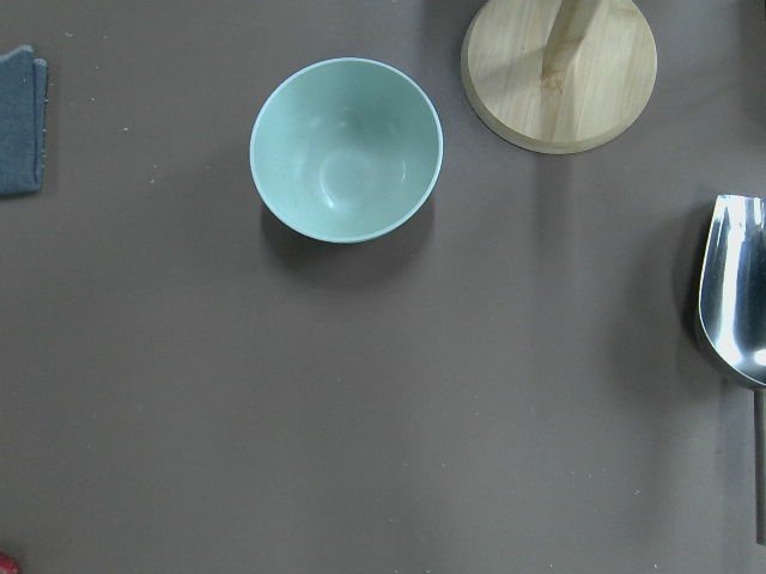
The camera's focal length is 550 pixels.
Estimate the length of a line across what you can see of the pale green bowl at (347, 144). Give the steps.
Real size ~ 13.3 cm
Opposite edges: (250, 150), (442, 150)
Size in pixels = 442 - 250 = 192 px
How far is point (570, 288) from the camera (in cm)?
41.2
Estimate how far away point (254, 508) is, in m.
0.40
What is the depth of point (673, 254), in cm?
41.0
